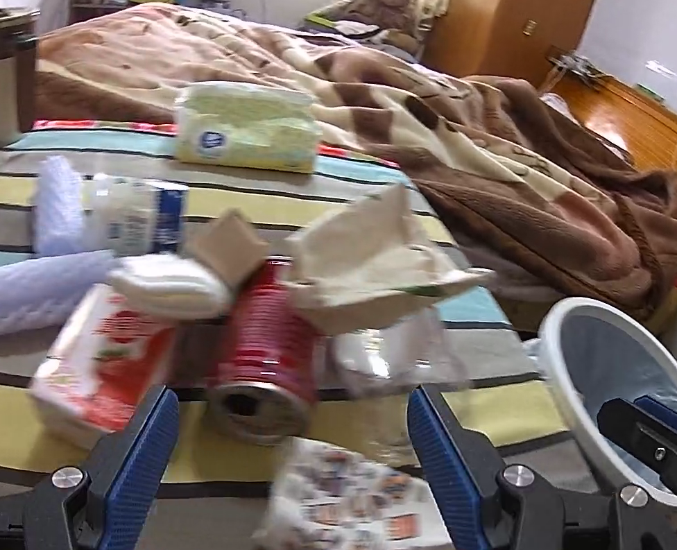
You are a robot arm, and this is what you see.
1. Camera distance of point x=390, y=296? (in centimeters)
17.1 centimeters
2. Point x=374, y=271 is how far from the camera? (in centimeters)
19.5 centimeters
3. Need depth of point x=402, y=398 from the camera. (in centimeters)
23.3 centimeters
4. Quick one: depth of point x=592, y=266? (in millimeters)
677 millimeters
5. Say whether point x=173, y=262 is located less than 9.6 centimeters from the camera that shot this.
Nope
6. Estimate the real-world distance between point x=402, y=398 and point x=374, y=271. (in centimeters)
8.3 centimeters
